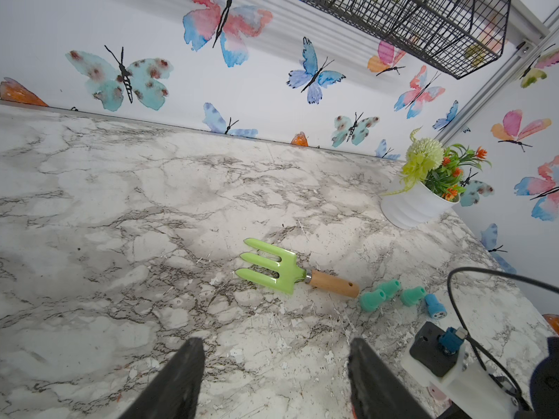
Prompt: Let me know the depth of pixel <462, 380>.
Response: 20.1 cm.

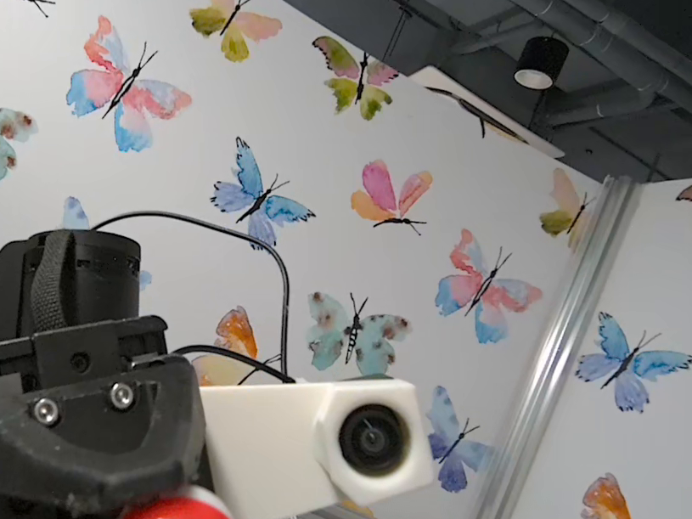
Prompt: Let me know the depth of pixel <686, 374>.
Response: 76.2 cm.

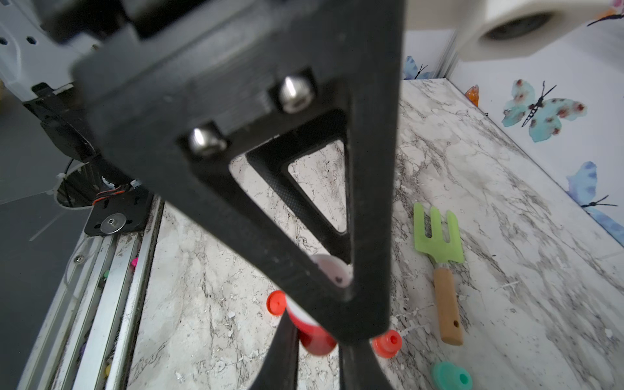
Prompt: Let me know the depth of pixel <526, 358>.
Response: 25.4 cm.

